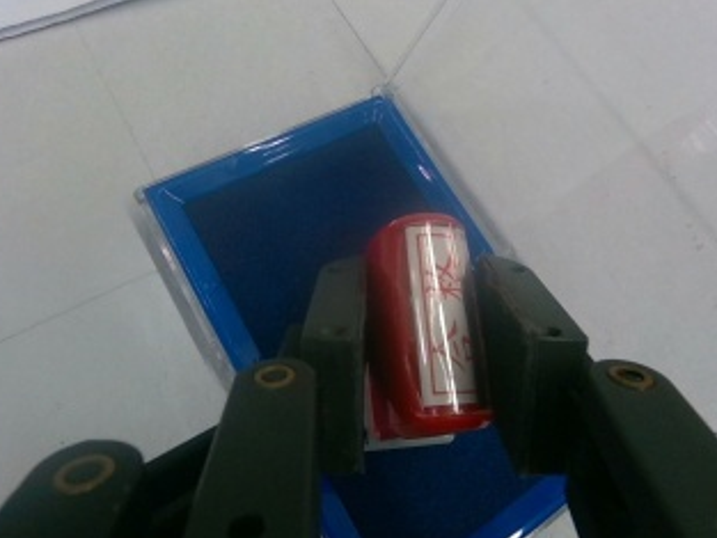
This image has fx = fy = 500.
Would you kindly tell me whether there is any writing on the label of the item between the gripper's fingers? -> Yes, the label has red characters on it.
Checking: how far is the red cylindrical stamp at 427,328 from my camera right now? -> It's 94 mm away.
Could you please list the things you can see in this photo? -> I can see a red cylinder with a white label, a blue-lined clear case, dark gripper fingers and a pale tiled surface.
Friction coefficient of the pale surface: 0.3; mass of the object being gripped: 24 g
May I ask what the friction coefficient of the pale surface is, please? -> 0.3
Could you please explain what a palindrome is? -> A palindrome is a word or phrase that reads the same forwards and backwards, such as "level".
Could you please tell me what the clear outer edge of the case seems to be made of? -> Transparent plastic
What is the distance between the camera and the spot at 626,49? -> Its depth is about 210 mm.
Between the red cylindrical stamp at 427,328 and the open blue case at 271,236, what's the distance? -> I get 67 mm.
